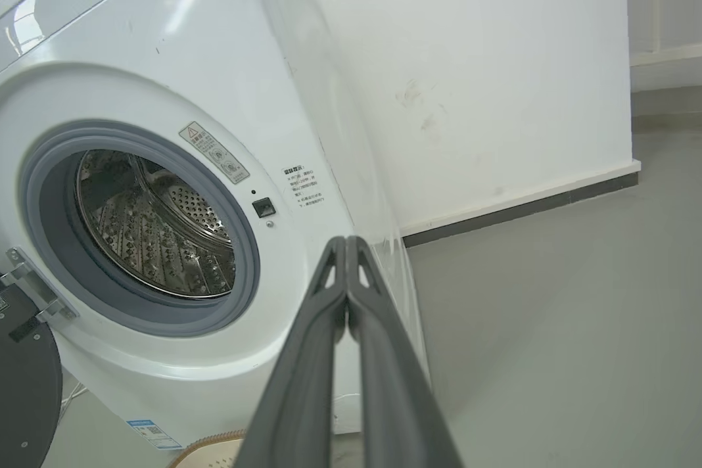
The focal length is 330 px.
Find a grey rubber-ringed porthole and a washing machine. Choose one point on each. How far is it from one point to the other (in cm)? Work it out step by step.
Grey rubber-ringed porthole: pixel (156, 312), depth ≈ 55.7 cm
Washing machine: pixel (91, 225), depth ≈ 56.2 cm
Offset across the image ≈ 19.2 cm
Depth offset = 56.2 - 55.7 = 0.5 cm
Total distance = sqrt(offset across the image^2 + depth offset^2) = sqrt(19.2^2 + 0.5^2) = 19.2 cm
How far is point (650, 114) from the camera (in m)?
1.127
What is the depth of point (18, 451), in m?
0.437
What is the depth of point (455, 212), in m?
1.037
